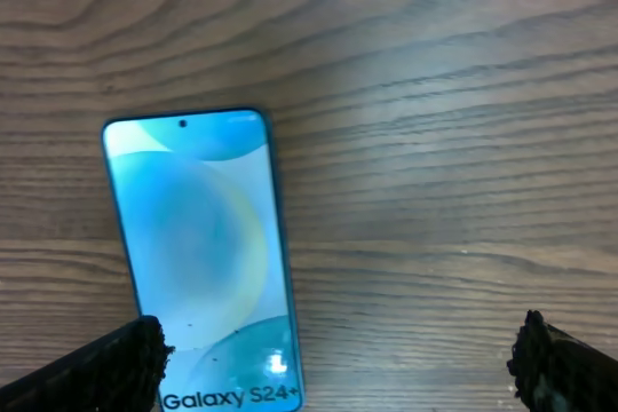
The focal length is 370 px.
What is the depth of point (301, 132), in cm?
17.5
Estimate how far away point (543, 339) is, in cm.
8.6
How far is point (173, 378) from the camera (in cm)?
18.8
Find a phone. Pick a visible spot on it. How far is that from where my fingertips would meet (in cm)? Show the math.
Where the fingertips would meet: pixel (343, 338), depth ≈ 9.5 cm
Phone: pixel (191, 169), depth ≈ 16.7 cm
Ahead = object depth - fingertip depth = 16.7 - 9.5 = 7.2 cm
Right of the fingertips ≈ -6.9 cm
Down from the fingertips ≈ -5.0 cm
Distance = sqrt(ahead^2 + right^2 + down^2) = sqrt(7.2^2 + (-6.9)^2 + (-5.0)^2) = 11.2 cm
